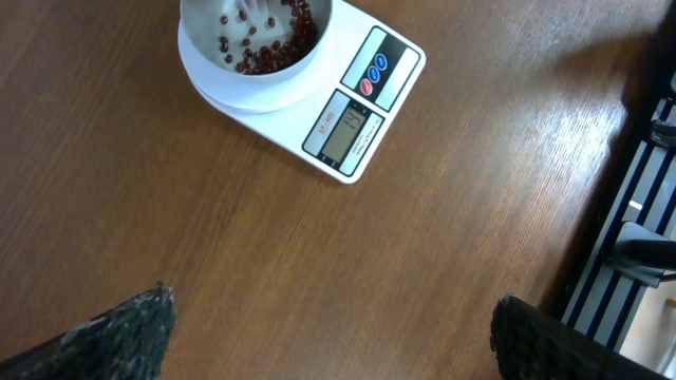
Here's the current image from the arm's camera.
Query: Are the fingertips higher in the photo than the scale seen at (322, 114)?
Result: No.
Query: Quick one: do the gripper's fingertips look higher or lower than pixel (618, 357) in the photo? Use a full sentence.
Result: In the photo, the gripper's fingertips appear higher than pixel (618, 357).
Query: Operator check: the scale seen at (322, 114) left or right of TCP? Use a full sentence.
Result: To bring the tool in line with the scale seen at (322, 114), nudge it left.
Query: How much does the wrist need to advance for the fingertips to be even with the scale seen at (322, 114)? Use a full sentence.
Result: In the pointing direction, the distance still to close between the jaws and the scale seen at (322, 114) is 0.253 metres.
